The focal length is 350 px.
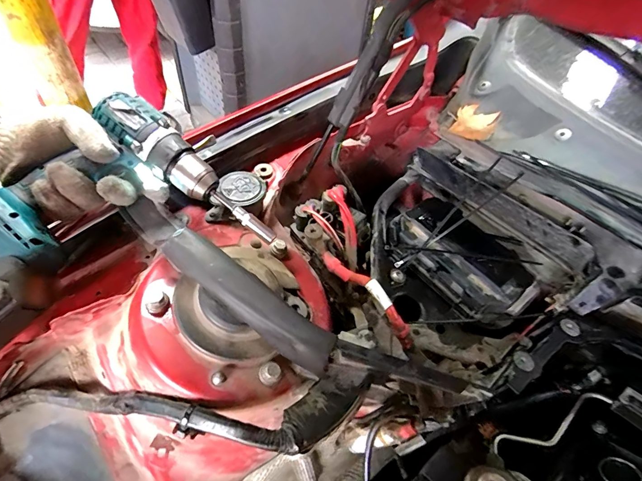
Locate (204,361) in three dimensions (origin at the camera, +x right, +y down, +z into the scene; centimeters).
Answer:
(-10.2, 10.6, 31.0)

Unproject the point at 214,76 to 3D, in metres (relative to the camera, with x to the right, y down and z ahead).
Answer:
(-0.395, -0.610, 1.290)

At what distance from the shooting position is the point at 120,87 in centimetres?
200.6

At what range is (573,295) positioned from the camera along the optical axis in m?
0.405

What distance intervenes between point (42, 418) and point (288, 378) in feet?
0.860

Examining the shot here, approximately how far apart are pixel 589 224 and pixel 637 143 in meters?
0.102

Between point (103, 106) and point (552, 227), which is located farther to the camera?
point (552, 227)

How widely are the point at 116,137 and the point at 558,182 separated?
482mm

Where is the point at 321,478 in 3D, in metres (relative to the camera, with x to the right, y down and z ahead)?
(0.000, 0.320, 0.483)

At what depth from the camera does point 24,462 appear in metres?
0.347

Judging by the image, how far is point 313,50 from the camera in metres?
1.310

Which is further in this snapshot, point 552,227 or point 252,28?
point 252,28

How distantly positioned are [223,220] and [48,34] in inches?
40.20

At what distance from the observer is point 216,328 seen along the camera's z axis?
0.318 m

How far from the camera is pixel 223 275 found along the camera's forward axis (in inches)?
12.19

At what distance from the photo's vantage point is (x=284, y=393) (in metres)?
0.319

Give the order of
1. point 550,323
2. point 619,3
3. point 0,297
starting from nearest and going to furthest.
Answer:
point 619,3, point 0,297, point 550,323

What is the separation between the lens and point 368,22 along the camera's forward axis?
4.234 feet

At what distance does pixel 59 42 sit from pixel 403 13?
1.121 metres

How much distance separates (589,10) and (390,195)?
0.947ft

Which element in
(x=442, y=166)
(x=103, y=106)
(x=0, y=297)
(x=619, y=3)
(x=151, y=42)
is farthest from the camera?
(x=151, y=42)

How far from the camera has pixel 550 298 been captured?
1.403 ft

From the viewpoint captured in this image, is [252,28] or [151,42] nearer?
[252,28]
